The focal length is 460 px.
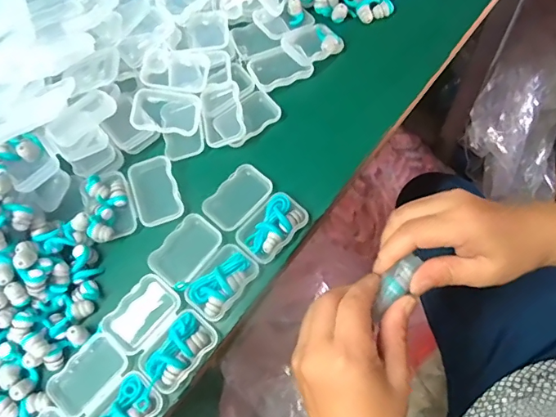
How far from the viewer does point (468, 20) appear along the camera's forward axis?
17.14 inches

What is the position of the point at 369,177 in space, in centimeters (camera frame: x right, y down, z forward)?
(20.3, -7.0, 99.9)

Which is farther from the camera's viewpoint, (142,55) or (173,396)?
(142,55)

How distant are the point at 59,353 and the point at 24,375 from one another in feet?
0.089

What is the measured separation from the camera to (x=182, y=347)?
332 millimetres

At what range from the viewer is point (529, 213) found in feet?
1.028

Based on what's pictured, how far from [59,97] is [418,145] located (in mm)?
855

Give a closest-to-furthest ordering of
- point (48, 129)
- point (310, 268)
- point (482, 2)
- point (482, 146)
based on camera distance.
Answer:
point (48, 129), point (482, 2), point (482, 146), point (310, 268)

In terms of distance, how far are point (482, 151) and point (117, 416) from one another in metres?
0.689

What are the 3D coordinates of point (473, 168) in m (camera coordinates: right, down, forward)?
(0.464, -0.094, 1.048)

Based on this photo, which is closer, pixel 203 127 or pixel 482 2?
pixel 203 127

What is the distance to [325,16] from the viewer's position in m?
0.438

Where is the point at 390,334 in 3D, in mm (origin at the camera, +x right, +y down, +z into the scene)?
(74, 82, 293)

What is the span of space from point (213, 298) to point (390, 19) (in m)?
0.307

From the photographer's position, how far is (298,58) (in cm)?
40.8

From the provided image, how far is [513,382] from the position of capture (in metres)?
0.397

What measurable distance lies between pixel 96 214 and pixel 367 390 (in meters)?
0.247

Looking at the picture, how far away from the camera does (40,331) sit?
0.350 meters

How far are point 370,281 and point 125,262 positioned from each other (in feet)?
0.668

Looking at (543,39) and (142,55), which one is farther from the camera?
(543,39)

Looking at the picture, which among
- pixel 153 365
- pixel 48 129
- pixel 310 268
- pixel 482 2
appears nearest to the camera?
pixel 153 365

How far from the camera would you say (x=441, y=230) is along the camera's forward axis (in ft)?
0.983

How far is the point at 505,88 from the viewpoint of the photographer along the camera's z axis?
0.746m
